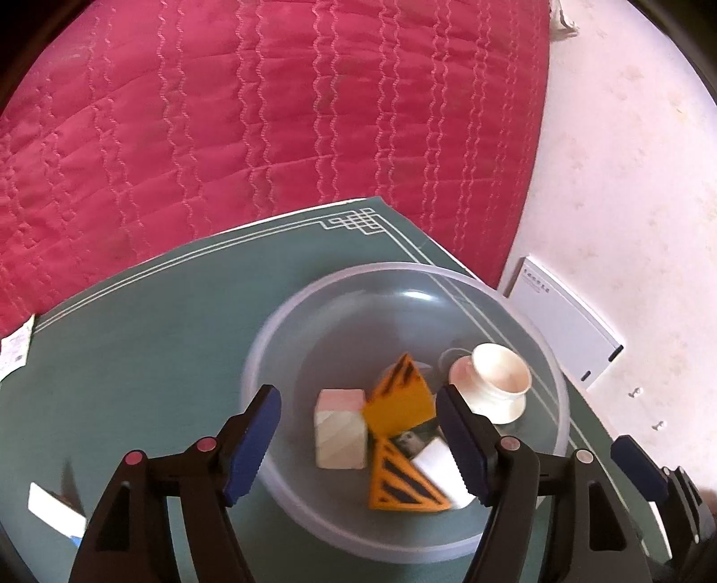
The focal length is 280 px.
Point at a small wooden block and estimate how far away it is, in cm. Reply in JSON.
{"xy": [402, 403], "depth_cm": 14.6}
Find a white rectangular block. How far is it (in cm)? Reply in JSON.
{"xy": [342, 434], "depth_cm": 14.9}
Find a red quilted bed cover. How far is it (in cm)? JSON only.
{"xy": [165, 124], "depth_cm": 21.4}
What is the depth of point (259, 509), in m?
0.131
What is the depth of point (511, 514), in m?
0.045
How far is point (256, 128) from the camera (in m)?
0.282
